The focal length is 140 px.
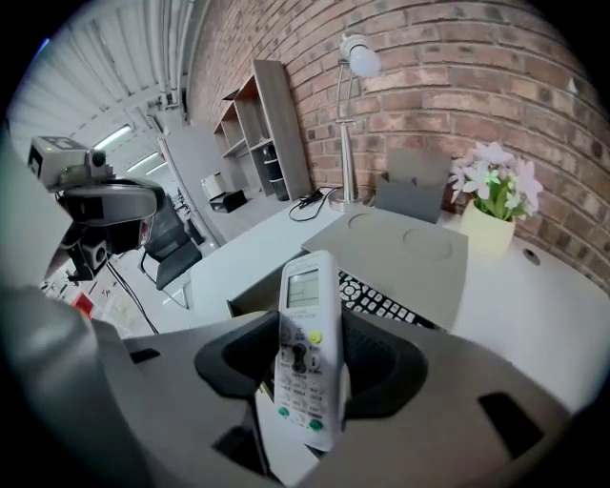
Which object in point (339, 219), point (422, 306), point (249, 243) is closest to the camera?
point (422, 306)

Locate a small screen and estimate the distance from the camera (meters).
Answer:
[304,289], 0.099 meters

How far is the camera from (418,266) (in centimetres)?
16.5

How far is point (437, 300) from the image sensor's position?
0.406ft

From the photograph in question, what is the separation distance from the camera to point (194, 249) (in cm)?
110.7

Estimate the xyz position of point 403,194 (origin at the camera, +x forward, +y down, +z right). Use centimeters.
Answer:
(28.8, -11.1, 21.6)

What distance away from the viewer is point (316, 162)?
584mm

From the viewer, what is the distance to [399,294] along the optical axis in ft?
0.480

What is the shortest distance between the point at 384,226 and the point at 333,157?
40.7 cm

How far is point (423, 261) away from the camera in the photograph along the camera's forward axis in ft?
0.551

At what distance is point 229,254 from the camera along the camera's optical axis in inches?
14.51

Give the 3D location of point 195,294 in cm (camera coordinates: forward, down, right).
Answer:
(27.1, 11.9, -26.2)

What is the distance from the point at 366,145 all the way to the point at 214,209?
92.0 cm

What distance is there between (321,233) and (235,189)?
1.274 m

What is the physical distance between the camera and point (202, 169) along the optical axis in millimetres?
1212

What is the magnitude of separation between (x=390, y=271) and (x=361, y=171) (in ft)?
1.358

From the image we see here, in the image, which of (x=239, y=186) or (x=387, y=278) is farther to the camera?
(x=239, y=186)

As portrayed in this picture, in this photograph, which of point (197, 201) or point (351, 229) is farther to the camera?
point (197, 201)
